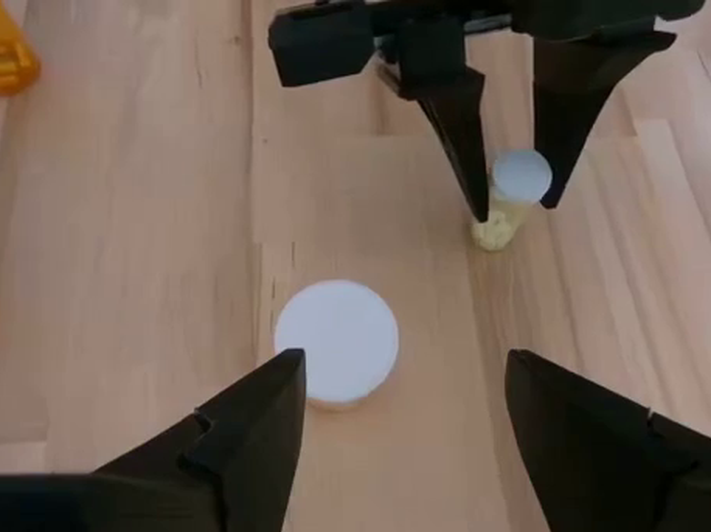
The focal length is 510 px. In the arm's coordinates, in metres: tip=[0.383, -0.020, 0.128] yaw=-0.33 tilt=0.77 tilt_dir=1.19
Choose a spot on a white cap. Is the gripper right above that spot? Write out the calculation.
White cap: at (334, 320)
Going straight down, the gripper lands at: (371, 439)
Gap right in the image ≈ -0.018 m
Gap up in the image ≈ 0.034 m
Image right, in the arm's axes = (cos(yaw), sin(yaw)) = (cos(-0.33), sin(-0.33)) = (0.946, -0.324)
Image up, in the arm's axes = (-sin(yaw), cos(yaw)) = (0.324, 0.946)
Move = gap right * image right + gap up * image up = -0.018 * (0.946, -0.324) + 0.034 * (0.324, 0.946) = (-0.006, 0.038) m
Target = tip + move = (0.383, -0.020) + (-0.006, 0.038) = (0.377, 0.018) m
Length of the move = sqrt((-0.006)^2 + 0.038^2) = 0.038 m
Lined up (within 0.02 m)? 0.038 >= 0.02, so no
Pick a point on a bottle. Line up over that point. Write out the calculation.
Bottle: at (520, 169)
Going straight down, the gripper lands at: (371, 439)
Gap right in the image ≈ 0.061 m
Gap up in the image ≈ 0.106 m
Image right, in the arm's axes = (cos(yaw), sin(yaw)) = (cos(-0.33), sin(-0.33)) = (0.946, -0.324)
Image up, in the arm's axes = (-sin(yaw), cos(yaw)) = (0.324, 0.946)
Move = gap right * image right + gap up * image up = 0.061 * (0.946, -0.324) + 0.106 * (0.324, 0.946) = (0.092, 0.081) m
Target = tip + move = (0.383, -0.020) + (0.092, 0.081) = (0.475, 0.061) m
Length of the move = sqrt(0.092^2 + 0.081^2) = 0.123 m
Lined up to begin with (within 0.02 m)? 0.123 >= 0.02, so no
